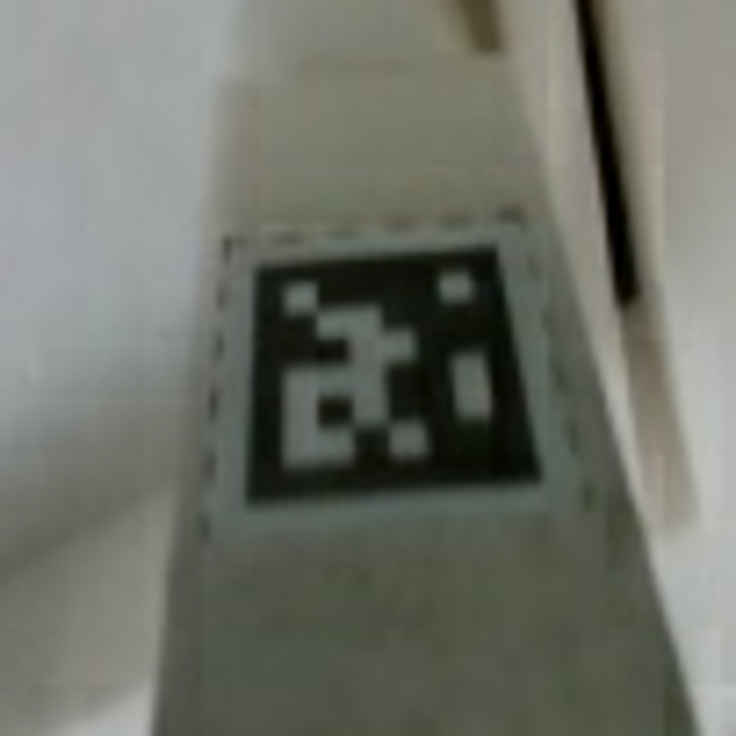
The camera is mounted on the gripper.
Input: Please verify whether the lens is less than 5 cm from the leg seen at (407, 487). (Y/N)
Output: N
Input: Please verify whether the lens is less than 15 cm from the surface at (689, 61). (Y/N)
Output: Y
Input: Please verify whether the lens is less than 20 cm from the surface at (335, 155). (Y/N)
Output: Y
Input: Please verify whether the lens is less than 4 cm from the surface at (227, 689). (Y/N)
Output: N
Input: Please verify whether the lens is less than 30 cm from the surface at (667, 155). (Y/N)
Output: Y
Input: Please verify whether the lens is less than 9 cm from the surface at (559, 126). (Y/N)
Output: N
